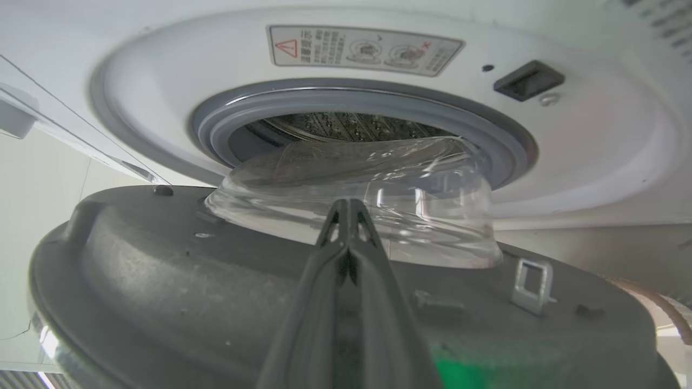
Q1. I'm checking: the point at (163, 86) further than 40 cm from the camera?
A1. No.

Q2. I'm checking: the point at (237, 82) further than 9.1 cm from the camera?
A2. Yes.

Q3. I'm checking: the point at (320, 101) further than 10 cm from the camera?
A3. Yes.

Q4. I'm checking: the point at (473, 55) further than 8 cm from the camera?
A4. Yes.

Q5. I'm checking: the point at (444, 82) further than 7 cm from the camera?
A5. Yes.

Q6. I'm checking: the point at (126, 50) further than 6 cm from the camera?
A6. Yes.

